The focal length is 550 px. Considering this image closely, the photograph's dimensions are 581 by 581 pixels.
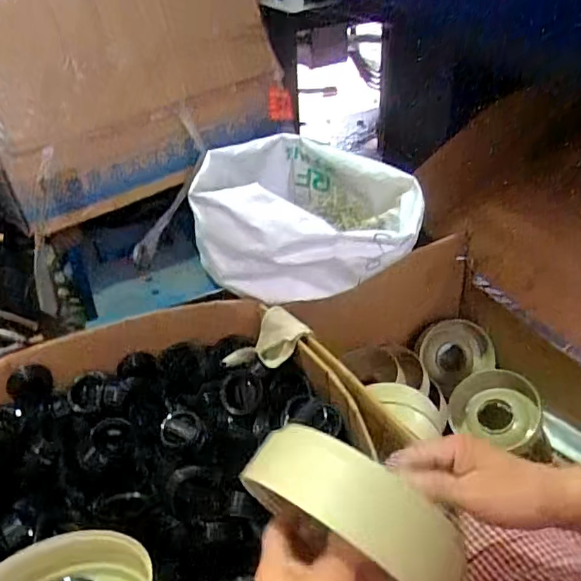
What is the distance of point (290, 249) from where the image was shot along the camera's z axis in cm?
88.1

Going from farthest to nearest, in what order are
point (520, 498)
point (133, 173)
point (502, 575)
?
point (133, 173), point (502, 575), point (520, 498)

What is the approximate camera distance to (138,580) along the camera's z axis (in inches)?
20.80

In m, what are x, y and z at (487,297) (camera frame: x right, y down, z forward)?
(0.414, 0.015, 1.156)

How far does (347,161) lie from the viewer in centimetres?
110.5

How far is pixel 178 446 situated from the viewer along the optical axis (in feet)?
2.740

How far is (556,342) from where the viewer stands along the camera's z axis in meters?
1.141

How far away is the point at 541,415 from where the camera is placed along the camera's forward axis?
1042 mm

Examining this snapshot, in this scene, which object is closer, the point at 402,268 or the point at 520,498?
the point at 520,498

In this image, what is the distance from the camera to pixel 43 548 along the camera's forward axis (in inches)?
21.10

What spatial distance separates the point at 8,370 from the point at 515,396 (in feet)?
2.985

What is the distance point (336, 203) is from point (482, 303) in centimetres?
38.7

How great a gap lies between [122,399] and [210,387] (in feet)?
0.520

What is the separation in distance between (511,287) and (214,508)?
76.2 cm

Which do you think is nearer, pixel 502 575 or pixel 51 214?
pixel 502 575

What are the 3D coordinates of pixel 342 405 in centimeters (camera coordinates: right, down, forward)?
(7.6, 16.9, 81.2)

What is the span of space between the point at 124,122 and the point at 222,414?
21.25 inches

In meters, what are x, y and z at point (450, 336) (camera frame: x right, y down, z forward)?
(0.330, 0.095, 1.139)

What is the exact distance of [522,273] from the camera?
3.673 feet

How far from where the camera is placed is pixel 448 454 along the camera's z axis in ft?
1.371

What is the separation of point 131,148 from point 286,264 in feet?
1.315

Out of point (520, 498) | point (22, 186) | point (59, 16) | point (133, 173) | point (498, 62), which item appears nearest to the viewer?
point (520, 498)

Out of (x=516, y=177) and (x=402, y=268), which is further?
(x=402, y=268)
